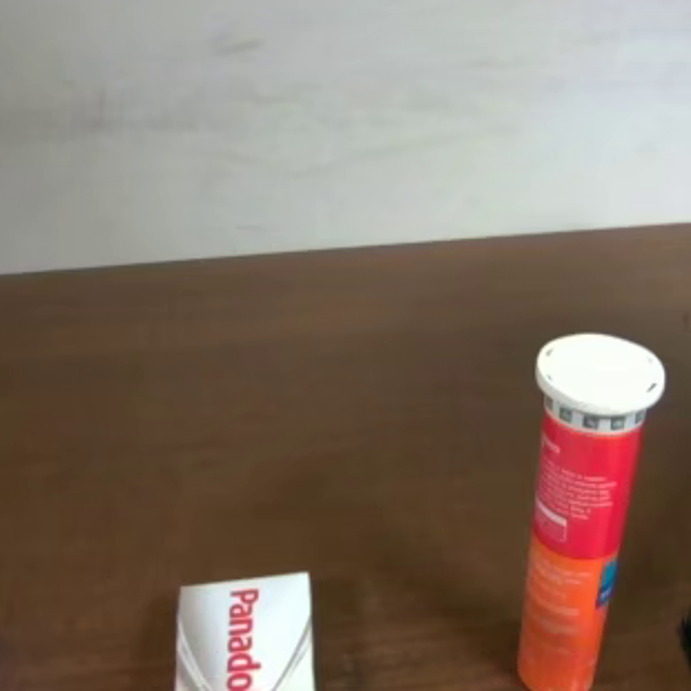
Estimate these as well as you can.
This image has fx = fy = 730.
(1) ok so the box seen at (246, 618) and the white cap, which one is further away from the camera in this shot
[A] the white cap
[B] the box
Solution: B
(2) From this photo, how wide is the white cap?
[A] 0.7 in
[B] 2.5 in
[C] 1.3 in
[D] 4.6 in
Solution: C
